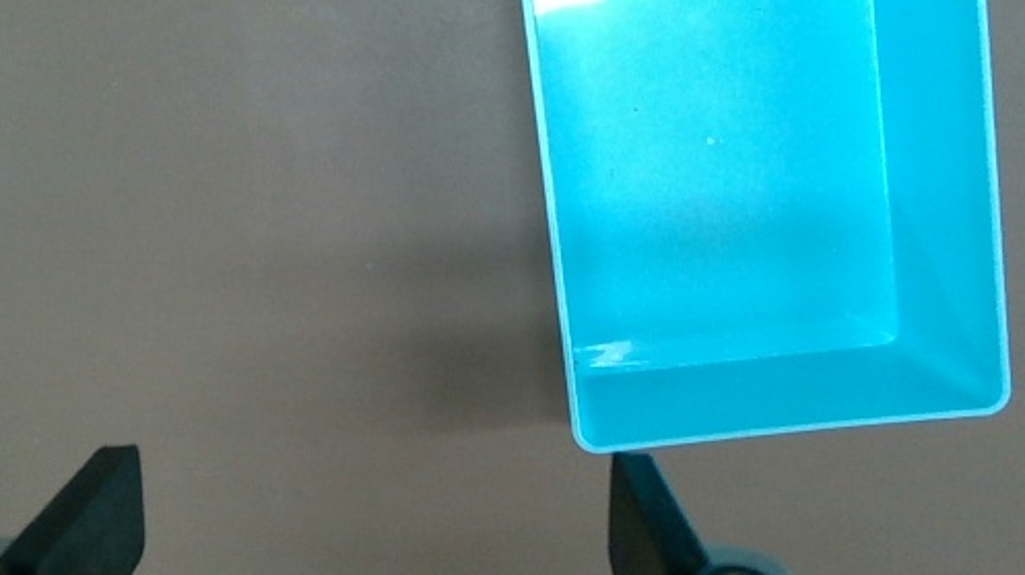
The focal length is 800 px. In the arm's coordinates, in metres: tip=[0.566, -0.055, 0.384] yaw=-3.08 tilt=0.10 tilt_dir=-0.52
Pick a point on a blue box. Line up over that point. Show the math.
Blue box: at (949, 97)
Spot straight below the gripper: (460, 234)
Offset right in the picture ~ 0.278 m
Offset up in the picture ~ 0.087 m
Picture right, in the arm's axes = (cos(yaw), sin(yaw)) = (cos(-3.08), sin(-3.08)) = (-0.998, -0.062)
Picture up, in the arm's axes = (-sin(yaw), cos(yaw)) = (0.062, -0.998)
Move = offset right * picture right + offset up * picture up = 0.278 * (-0.998, -0.062) + 0.087 * (0.062, -0.998) = (-0.272, -0.104) m
New position = tip + move = (0.566, -0.055) + (-0.272, -0.104) = (0.294, -0.159) m
Distance to move = sqrt((-0.272)**2 + (-0.104)**2) = 0.291 m
Lined up before the move (within 0.02 m)? 0.291 >= 0.02, so no
